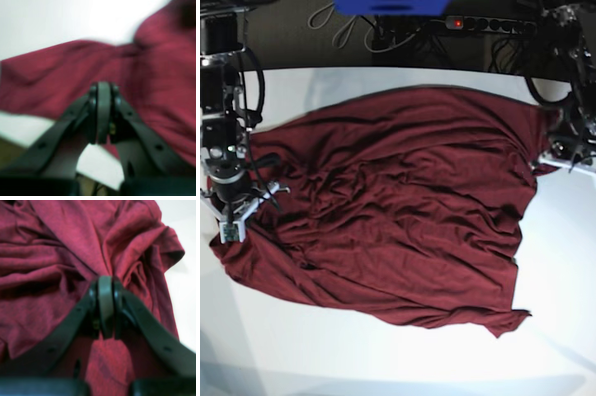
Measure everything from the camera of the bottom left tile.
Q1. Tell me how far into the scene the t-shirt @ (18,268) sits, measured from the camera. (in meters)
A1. 0.161 meters

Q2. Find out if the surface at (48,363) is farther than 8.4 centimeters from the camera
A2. No

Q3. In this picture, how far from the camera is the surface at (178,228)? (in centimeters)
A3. 22.2 centimeters

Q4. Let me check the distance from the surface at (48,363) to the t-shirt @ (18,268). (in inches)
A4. 5.4 inches

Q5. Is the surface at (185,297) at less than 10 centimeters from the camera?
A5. No

